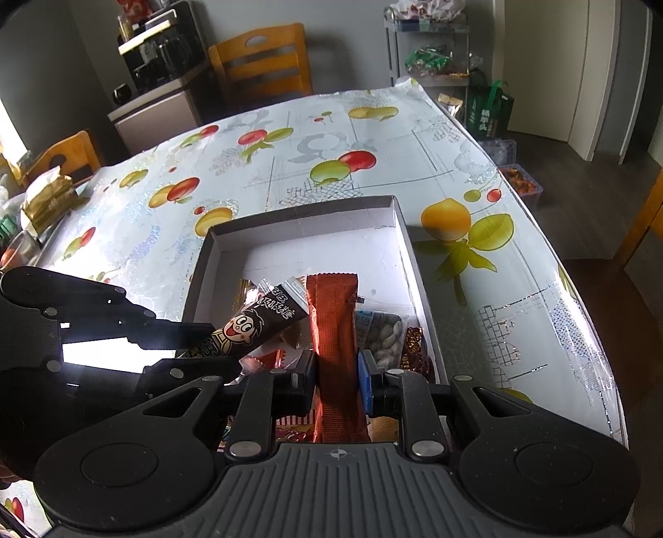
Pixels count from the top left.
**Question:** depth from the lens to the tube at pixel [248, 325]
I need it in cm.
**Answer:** 18.8 cm or so.

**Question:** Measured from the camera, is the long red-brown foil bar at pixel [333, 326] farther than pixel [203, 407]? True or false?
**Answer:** True.

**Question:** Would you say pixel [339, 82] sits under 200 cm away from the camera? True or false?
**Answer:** True.

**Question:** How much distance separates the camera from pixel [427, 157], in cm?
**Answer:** Somewhere near 37.4 cm.

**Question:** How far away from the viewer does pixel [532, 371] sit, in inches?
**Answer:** Around 7.6 in.

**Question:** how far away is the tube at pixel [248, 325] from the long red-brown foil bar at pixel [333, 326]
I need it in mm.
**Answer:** The distance is about 63 mm.

